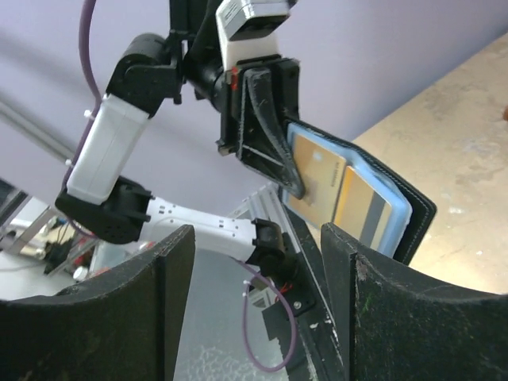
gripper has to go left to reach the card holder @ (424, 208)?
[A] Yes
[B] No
B

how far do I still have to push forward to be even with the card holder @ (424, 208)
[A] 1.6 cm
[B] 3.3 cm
B

